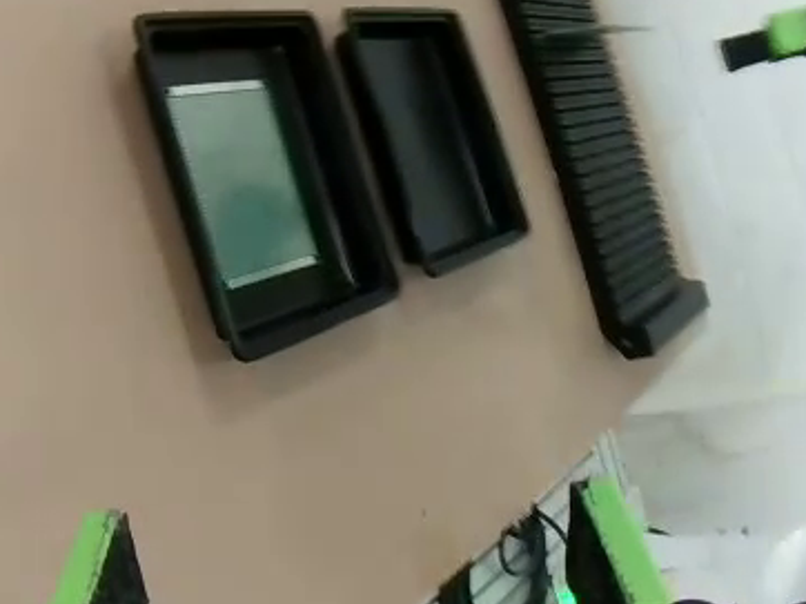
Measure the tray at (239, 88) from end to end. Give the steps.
True size ≈ 18.9 cm
Opposite edges: (215, 13), (315, 332)
Size in pixels = √((315 − 215)² + (332 − 13)²) = 334 px
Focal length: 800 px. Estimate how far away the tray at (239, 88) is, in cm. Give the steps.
Distance = focal length × true size / size in pixels = 800 × 18.9 / 334 = 45.3 cm
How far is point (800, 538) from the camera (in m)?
0.742
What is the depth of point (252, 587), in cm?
40.8
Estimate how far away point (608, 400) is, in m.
0.718
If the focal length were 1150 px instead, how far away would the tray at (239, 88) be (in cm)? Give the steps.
Distance = focal length × true size / size in pixels = 1150 × 18.9 / 334 = 65.1 cm
